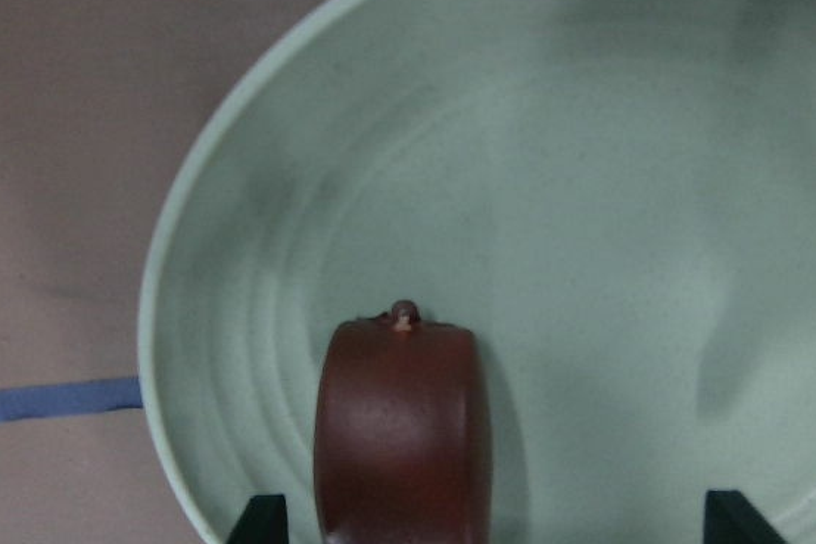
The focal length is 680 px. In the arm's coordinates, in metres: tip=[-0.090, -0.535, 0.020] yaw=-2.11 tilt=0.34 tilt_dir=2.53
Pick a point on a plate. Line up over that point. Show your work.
Plate: pixel (603, 134)
Going straight down, the gripper lands at: (491, 507)
Offset right in the image ≈ 0.021 m
Offset up in the image ≈ 0.085 m
Image right, in the arm's axes = (cos(yaw), sin(yaw)) = (cos(-2.11), sin(-2.11)) = (-0.513, -0.858)
Image up, in the arm's axes = (-sin(yaw), cos(yaw)) = (0.858, -0.513)
Move = offset right × image right + offset up × image up = 0.021 × (-0.513, -0.858) + 0.085 × (0.858, -0.513) = (0.062, -0.062) m
New position = tip + move = (-0.090, -0.535) + (0.062, -0.062) = (-0.028, -0.597) m
Length of the move = √(0.062² + (-0.062)²) = 0.088 m
Lined up to begin with (within 0.02 m)? 0.088 ≥ 0.02, so no
